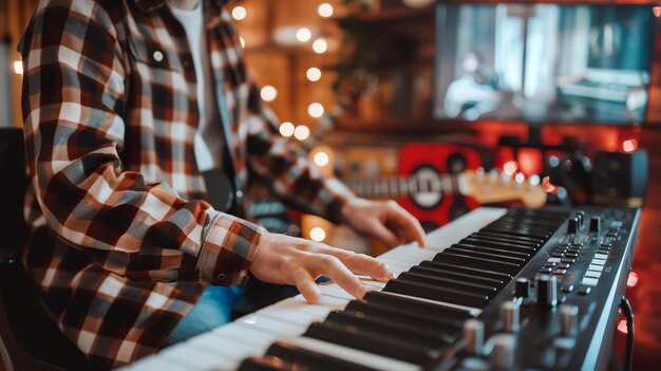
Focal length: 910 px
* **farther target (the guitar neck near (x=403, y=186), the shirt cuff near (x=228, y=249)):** The guitar neck
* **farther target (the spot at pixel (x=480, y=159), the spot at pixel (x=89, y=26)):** The spot at pixel (x=480, y=159)
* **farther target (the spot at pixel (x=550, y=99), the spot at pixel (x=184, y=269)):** The spot at pixel (x=550, y=99)
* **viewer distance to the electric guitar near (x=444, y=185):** 2.06 meters
